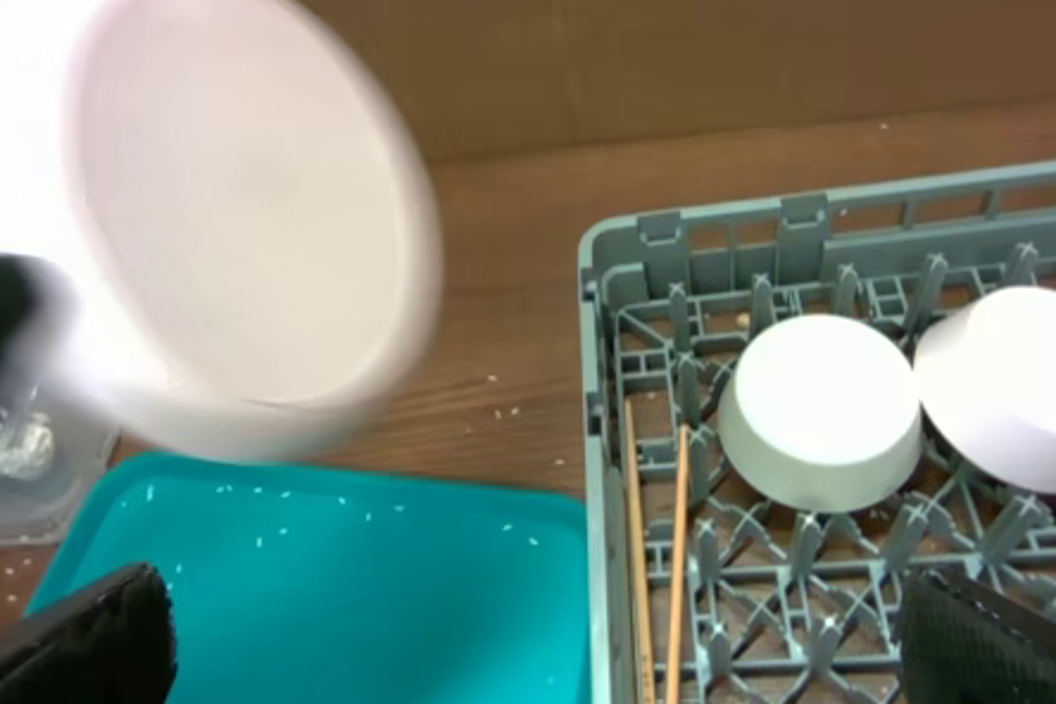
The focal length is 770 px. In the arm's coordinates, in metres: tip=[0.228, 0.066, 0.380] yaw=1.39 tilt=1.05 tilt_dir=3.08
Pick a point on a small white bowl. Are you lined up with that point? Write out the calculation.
Small white bowl: pixel (819, 419)
Going straight down, the gripper lands: below the image
Offset right in the image ≈ 0.095 m
Offset up in the image ≈ 0.175 m
Image right, in the arm's axes = (cos(yaw), sin(yaw)) = (cos(1.39), sin(1.39)) = (0.180, 0.984)
Image up, in the arm's axes = (-sin(yaw), cos(yaw)) = (-0.984, 0.180)
Move = offset right * image right + offset up * image up = 0.095 * (0.180, 0.984) + 0.175 * (-0.984, 0.180) = (-0.155, 0.125) m
New position = tip + move = (0.228, 0.066) + (-0.155, 0.125) = (0.073, 0.191) m
Distance to move = sqrt((-0.155)^2 + 0.125^2) = 0.199 m
Lined up (within 0.02 m)? 0.199 >= 0.02, so no
